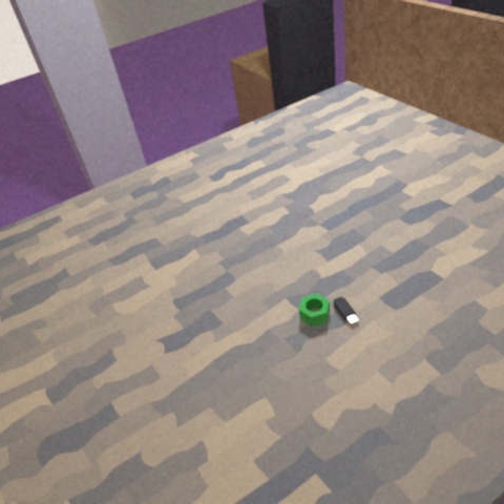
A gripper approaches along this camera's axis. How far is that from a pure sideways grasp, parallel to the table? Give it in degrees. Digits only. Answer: 41
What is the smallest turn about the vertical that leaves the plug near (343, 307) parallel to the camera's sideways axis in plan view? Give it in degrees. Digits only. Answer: 69
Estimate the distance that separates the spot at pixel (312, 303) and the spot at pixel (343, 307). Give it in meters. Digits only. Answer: 0.044
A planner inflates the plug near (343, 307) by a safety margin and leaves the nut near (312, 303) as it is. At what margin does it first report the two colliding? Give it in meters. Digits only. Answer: 0.008
